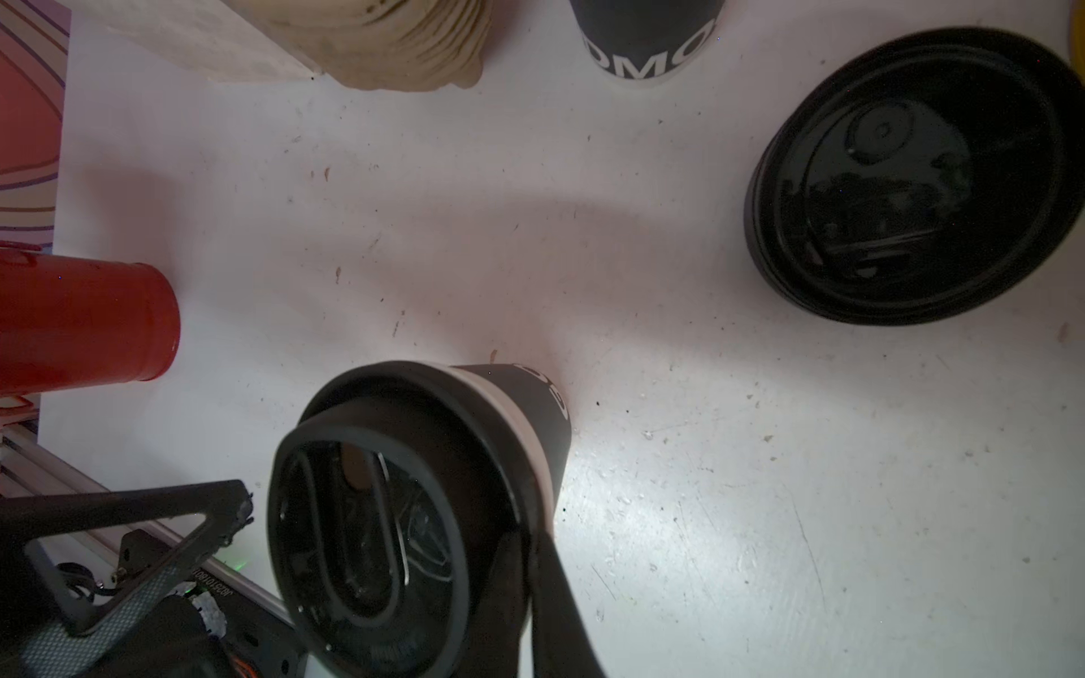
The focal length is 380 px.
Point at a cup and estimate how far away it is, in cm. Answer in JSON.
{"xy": [642, 36], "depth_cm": 15.7}
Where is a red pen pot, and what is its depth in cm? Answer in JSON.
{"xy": [88, 316], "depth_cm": 26.0}
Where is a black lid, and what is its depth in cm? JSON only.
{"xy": [917, 196], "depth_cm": 14.5}
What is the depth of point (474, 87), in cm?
22.7
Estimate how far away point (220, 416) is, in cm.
30.3
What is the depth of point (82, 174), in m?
0.340
